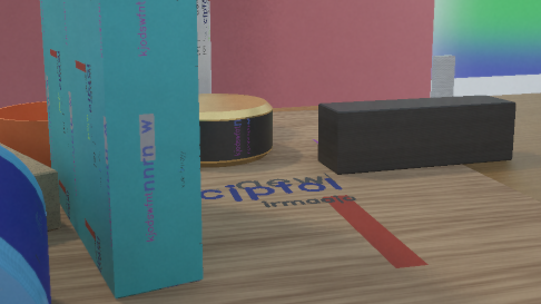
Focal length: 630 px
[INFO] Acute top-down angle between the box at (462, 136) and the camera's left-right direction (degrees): 16
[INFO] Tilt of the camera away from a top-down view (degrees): 76
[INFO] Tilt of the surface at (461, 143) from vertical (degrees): 0
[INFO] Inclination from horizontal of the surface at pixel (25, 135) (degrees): 86
